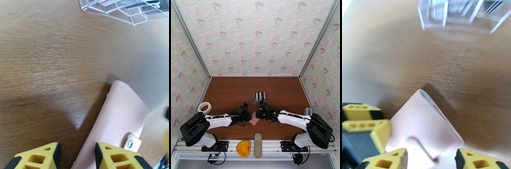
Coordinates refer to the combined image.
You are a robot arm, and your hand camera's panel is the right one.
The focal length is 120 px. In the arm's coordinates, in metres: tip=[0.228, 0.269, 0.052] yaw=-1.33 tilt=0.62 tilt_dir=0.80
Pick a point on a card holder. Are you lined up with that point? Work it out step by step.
Card holder: pixel (421, 125)
Spot straight below the gripper: (450, 136)
Gap right in the picture ≈ -0.034 m
Gap up in the picture ≈ 0.012 m
Picture right, in the arm's axes = (cos(yaw), sin(yaw)) = (cos(-1.33), sin(-1.33)) = (0.238, -0.971)
Picture up, in the arm's axes = (-sin(yaw), cos(yaw)) = (0.971, 0.238)
Move = gap right × picture right + gap up × picture up = -0.034 × (0.238, -0.971) + 0.012 × (0.971, 0.238) = (0.004, 0.036) m
Goal = tip + move = (0.228, 0.269) + (0.004, 0.036) = (0.232, 0.305) m
Length of the move = √(0.004² + 0.036²) = 0.036 m
Lined up (within 0.02 m)? 0.036 ≥ 0.02, so no
